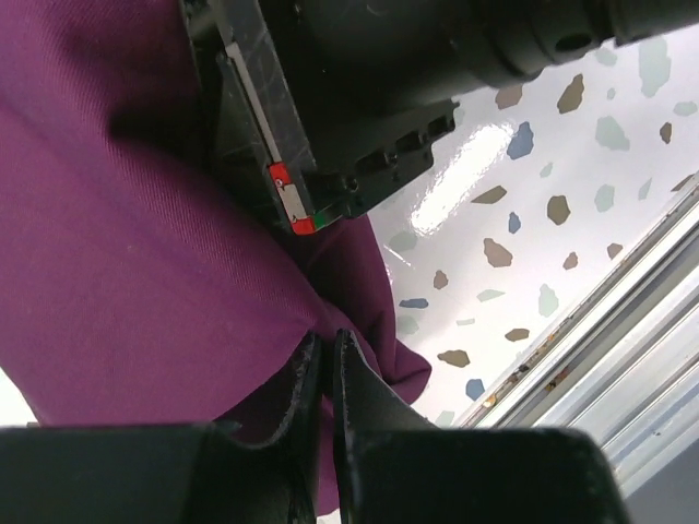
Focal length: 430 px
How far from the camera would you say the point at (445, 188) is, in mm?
224
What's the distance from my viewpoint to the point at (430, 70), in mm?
90
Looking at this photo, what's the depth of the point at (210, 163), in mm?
166
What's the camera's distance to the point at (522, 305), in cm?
24.4
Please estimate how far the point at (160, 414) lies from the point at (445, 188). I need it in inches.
6.8
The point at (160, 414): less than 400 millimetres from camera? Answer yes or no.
yes
